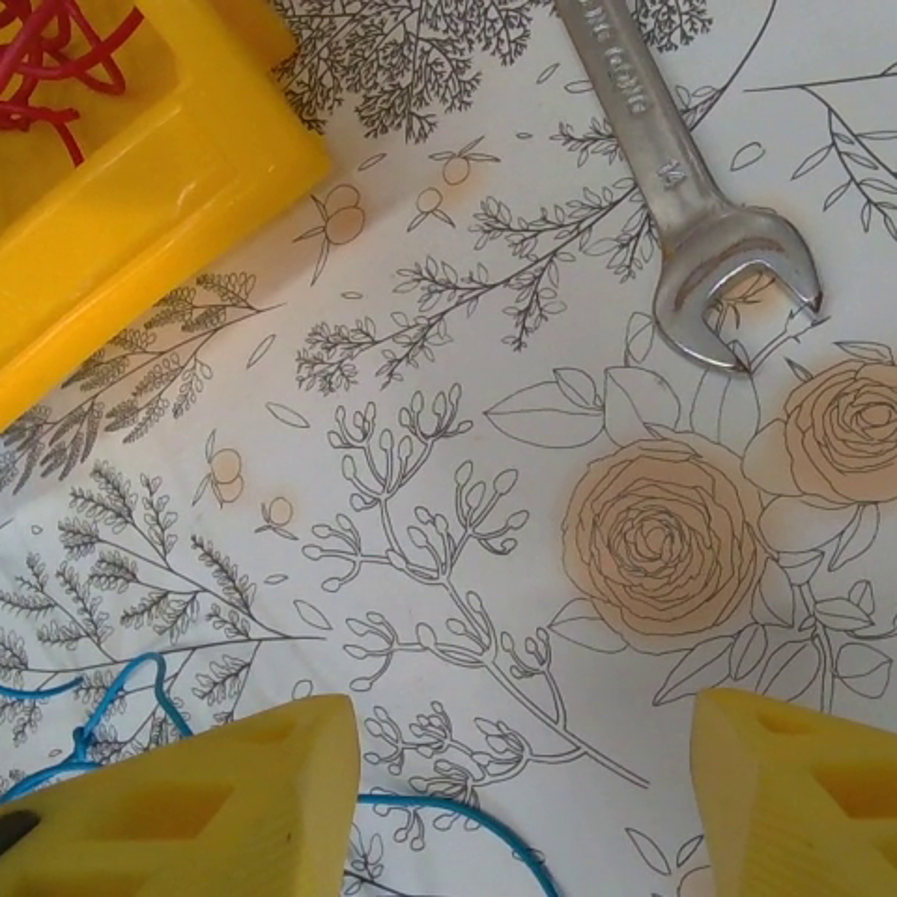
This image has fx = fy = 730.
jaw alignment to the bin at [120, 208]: Left: 80 mm; up: 54 mm
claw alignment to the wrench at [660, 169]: Right: 28 mm; up: 61 mm
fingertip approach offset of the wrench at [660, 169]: 84 mm
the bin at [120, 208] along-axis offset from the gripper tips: 84 mm
